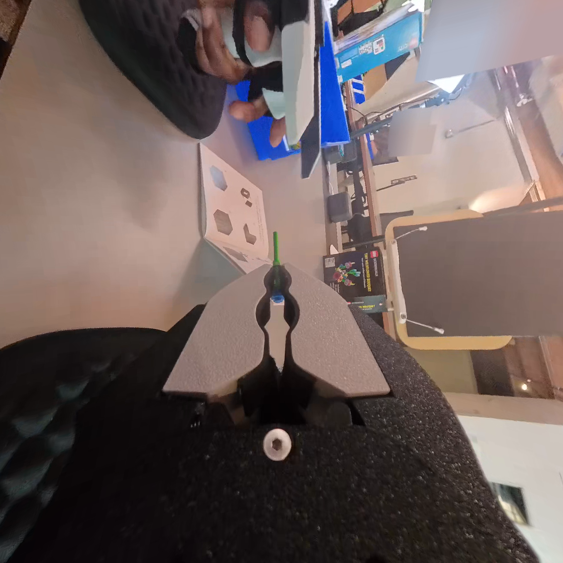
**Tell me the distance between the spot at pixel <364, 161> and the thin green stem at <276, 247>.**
approx. 2.256 m

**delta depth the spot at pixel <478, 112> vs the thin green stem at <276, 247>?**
approx. 4.270 m

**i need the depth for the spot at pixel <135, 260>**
approx. 0.168 m

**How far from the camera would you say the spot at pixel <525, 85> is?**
approx. 3.392 m

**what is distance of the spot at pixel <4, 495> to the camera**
approx. 0.090 m

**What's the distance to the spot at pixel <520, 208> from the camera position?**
approx. 1.352 m

